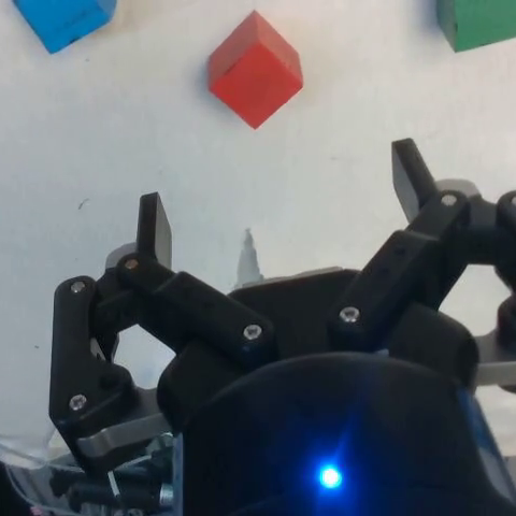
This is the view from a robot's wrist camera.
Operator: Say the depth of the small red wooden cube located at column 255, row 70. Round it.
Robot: Close to 45 cm.
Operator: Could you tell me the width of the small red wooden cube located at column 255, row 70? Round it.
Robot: It measures about 7 cm.
